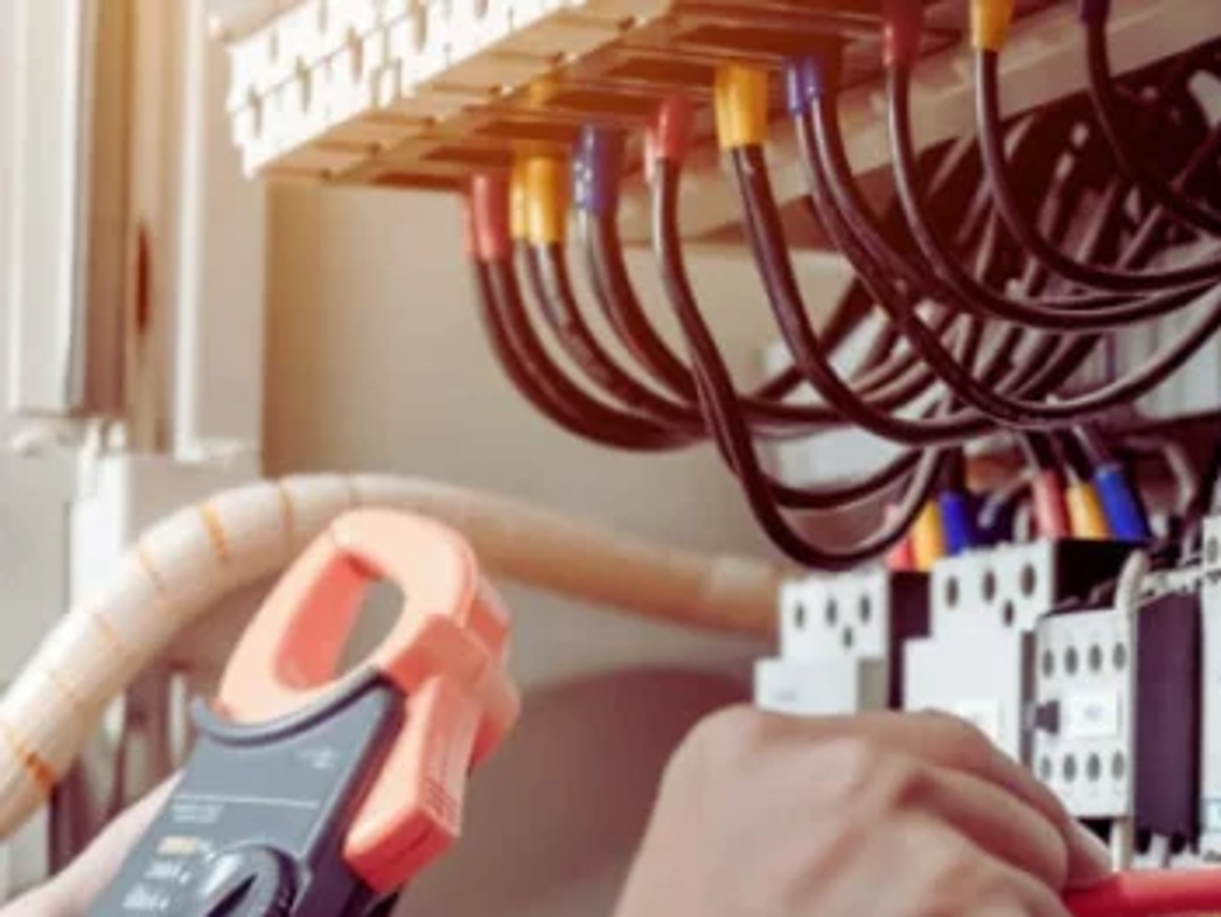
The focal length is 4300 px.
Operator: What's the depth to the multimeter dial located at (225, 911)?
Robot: ~1.05 m
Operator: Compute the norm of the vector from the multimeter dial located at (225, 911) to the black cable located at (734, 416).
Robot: ~0.20 m
